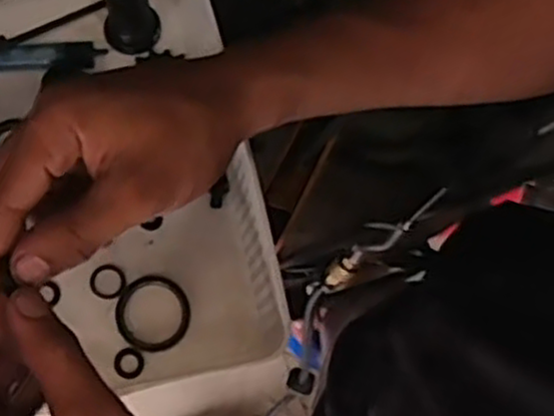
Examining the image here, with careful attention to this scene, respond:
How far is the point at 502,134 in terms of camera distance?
0.598 m

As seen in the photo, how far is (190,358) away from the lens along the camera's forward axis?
1.666 feet

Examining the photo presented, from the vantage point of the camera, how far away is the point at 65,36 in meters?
0.566

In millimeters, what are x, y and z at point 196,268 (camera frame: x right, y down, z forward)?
(-57, 42, 528)

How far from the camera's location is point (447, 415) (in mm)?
386

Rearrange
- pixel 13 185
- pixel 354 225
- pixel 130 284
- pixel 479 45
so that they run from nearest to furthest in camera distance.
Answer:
pixel 13 185
pixel 479 45
pixel 130 284
pixel 354 225

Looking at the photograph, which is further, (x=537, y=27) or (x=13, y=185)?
(x=537, y=27)

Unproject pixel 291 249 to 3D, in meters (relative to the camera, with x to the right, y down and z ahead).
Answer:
(0.009, 0.030, 0.570)

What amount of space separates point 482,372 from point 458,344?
1.24 inches

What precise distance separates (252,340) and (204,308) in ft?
0.155

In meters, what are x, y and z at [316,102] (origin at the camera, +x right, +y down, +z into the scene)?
(0.018, -0.049, 0.352)

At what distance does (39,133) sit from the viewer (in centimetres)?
29.2

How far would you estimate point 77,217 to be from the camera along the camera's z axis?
302mm

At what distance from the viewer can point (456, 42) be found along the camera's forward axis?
376 millimetres

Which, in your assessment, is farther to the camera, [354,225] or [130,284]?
[354,225]

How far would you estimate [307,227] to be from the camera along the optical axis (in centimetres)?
57.1

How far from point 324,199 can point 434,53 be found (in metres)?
0.216

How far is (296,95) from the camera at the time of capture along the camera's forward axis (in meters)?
0.337

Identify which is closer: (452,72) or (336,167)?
(452,72)

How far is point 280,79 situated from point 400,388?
0.650ft

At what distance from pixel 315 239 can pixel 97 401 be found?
30.1 cm

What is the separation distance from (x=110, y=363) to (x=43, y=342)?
0.216 meters

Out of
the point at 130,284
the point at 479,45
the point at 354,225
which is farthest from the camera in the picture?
the point at 354,225
